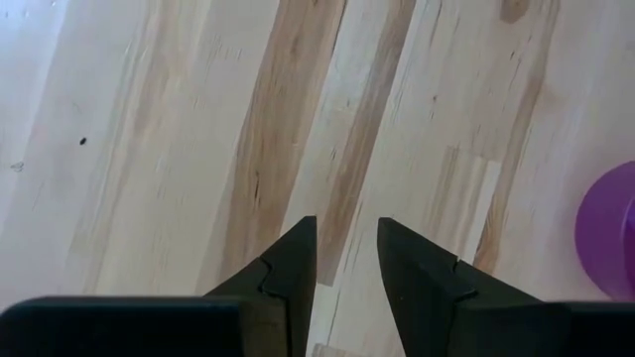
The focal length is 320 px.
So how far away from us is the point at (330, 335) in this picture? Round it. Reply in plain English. The estimated depth of the point at (330, 335) from the camera is 0.22 meters.
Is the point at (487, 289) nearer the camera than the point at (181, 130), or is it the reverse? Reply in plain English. Of the two, the point at (487, 289) and the point at (181, 130), the one nearest the camera is the point at (487, 289).
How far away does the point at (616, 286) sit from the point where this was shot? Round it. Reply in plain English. Looking through the camera, the point at (616, 286) is about 0.19 meters away.
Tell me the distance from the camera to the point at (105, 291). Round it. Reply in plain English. The point at (105, 291) sits 0.22 meters from the camera.
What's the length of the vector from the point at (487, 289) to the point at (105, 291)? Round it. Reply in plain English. The estimated distance from the point at (105, 291) to the point at (487, 289) is 0.24 meters.
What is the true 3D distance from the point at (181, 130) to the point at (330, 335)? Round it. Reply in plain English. Measured point to point, the point at (181, 130) and the point at (330, 335) are 0.17 meters apart.
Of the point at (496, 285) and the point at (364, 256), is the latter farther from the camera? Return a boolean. true
